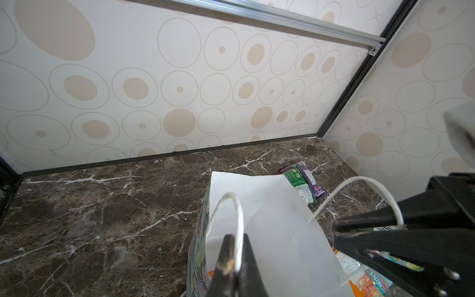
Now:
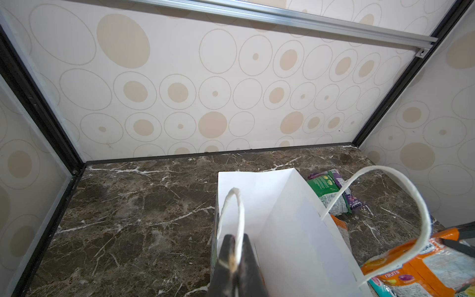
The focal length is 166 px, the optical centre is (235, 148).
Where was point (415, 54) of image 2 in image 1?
[368, 52]
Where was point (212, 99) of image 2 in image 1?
[177, 96]
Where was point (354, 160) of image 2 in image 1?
[318, 150]
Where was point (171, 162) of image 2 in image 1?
[133, 167]
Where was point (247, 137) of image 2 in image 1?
[217, 134]
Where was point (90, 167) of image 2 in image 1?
[28, 180]
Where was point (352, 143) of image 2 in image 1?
[317, 134]
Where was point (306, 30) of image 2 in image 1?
[273, 25]
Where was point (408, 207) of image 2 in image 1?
[362, 191]
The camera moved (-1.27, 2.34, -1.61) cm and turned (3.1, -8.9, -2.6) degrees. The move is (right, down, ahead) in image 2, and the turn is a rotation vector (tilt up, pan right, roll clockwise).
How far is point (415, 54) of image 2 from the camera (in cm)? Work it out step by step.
In image 1: (368, 52)
Lens distortion: small, but non-square pixels can throw off triangulation
Depth by eye ≈ 63.1 cm
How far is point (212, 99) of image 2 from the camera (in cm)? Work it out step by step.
In image 1: (177, 96)
Lens distortion: small
Without the rotation = (177, 96) rotated by (-3.1, 8.9, 2.6) degrees = (207, 106)
Shift in y = 106 − 99 = 7 px, too small to triangulate
Depth by eye ≈ 53.9 cm
